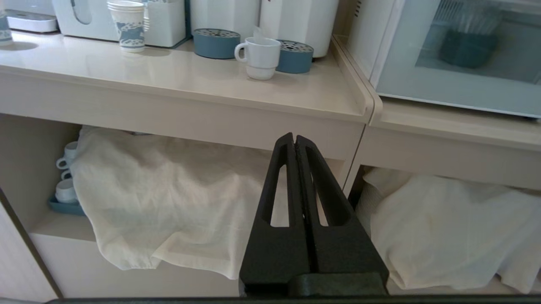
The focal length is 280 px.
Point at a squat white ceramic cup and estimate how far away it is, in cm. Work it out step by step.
Location: (259, 57)
Endpoints: (241, 43), (276, 67)
Span in the image = sqrt((276 - 241)^2 + (67 - 43)^2) = 42 px
Actual span: about 8.6 cm
Distance = focal length * actual span / span in the image = 280 * 8.6 / 42 = 57.3 cm
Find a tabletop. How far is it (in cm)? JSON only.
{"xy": [177, 80], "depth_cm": 52.9}
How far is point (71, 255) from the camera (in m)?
0.805
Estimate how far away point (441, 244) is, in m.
0.760
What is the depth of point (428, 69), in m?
0.523
